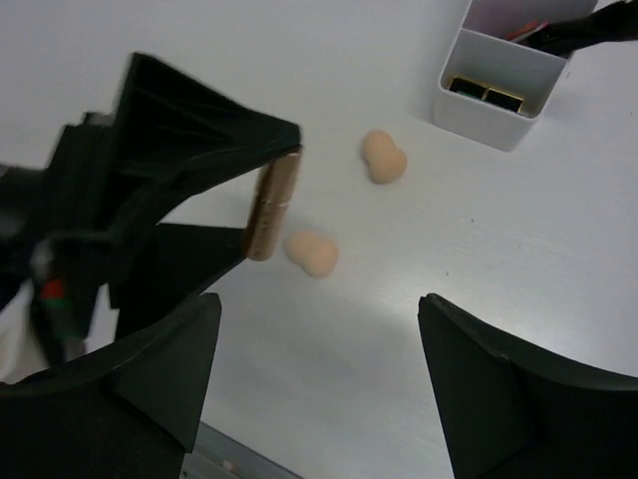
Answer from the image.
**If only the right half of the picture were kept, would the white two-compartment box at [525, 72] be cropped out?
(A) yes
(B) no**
(B) no

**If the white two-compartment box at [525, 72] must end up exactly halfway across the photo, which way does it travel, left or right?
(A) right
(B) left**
(B) left

